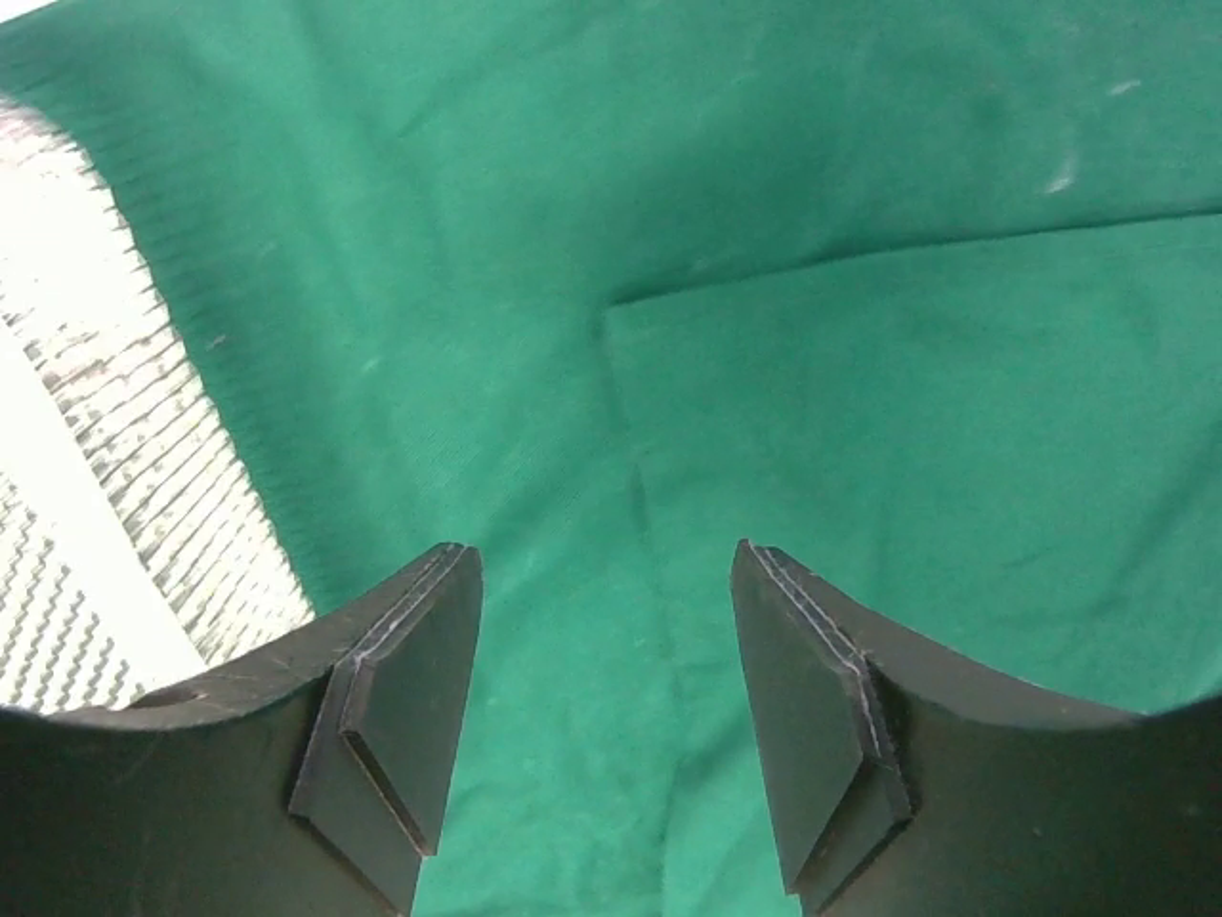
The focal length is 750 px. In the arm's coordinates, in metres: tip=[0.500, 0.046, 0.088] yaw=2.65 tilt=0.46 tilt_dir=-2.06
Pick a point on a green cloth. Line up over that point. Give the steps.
Green cloth: pixel (592, 291)
Going straight down, the gripper lands at: (596, 416)
Offset right in the image ~ -0.001 m
Offset up in the image ~ 0.037 m
Image right, in the arm's axes = (cos(yaw), sin(yaw)) = (cos(2.65), sin(2.65)) = (-0.882, 0.472)
Image up, in the arm's axes = (-sin(yaw), cos(yaw)) = (-0.472, -0.882)
Move = offset right * image right + offset up * image up = -0.001 * (-0.882, 0.472) + 0.037 * (-0.472, -0.882) = (-0.017, -0.033) m
New position = tip + move = (0.500, 0.046) + (-0.017, -0.033) = (0.483, 0.013) m
Distance to move = sqrt((-0.017)**2 + (-0.033)**2) = 0.037 m
Lined up already (within 0.02 m)? 0.037 >= 0.02, so no
